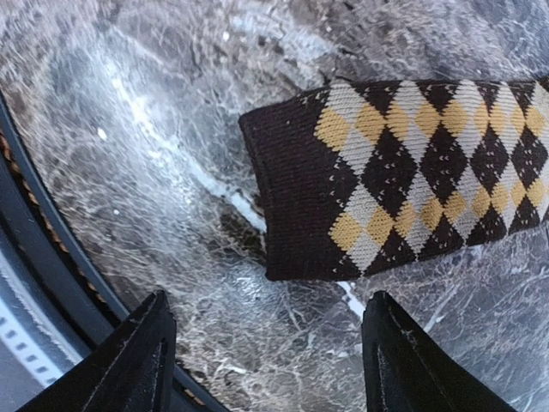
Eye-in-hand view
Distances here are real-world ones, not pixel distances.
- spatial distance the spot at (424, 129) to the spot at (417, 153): 0.4 in
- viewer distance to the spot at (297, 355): 5.4 in
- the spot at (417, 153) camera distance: 4.2 in
